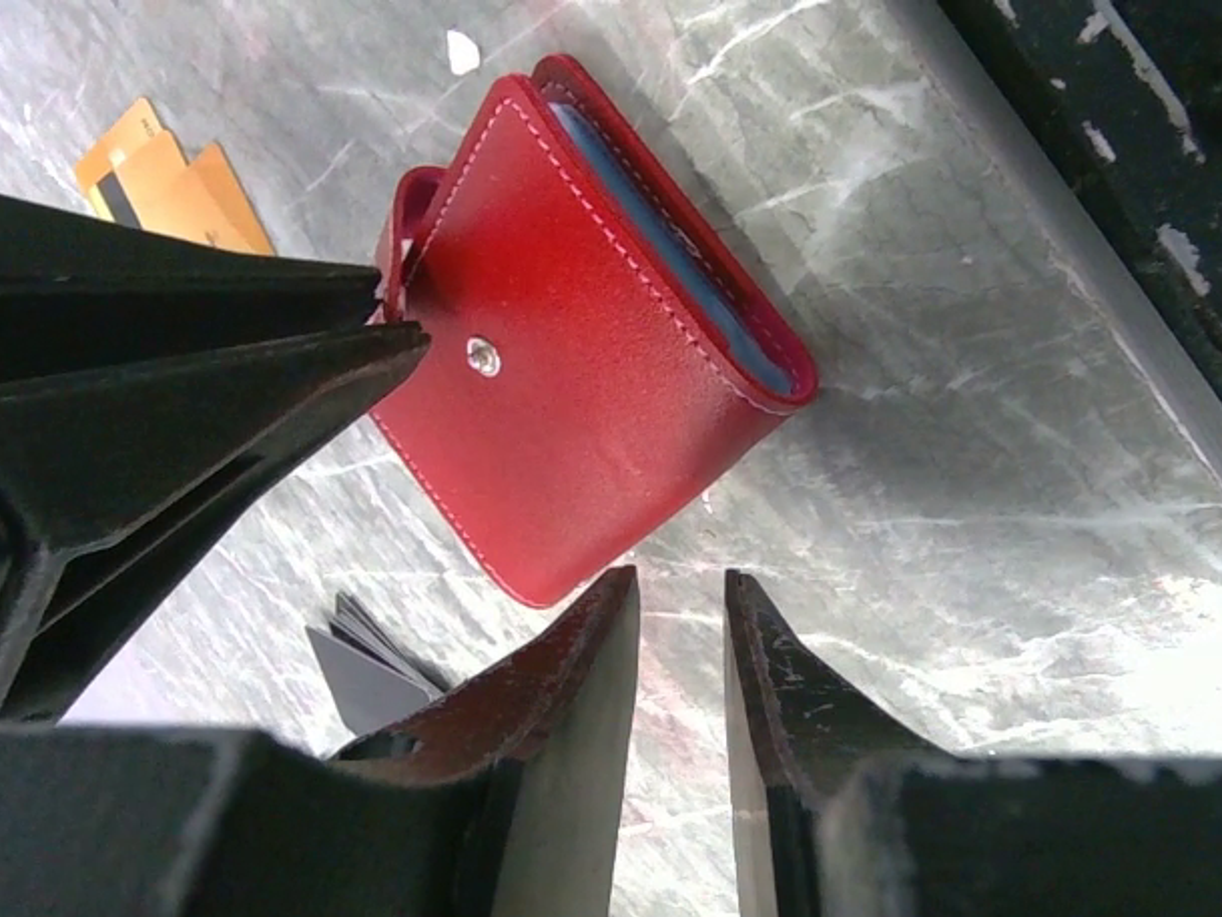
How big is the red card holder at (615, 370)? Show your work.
True span: about 8.8 cm
Opposite edges: (413, 169), (683, 506)
Span in the image = sqrt((683 - 413)^2 + (506 - 169)^2) = 432 px
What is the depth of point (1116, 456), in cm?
12.7
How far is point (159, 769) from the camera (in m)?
0.03
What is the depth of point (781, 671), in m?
0.10
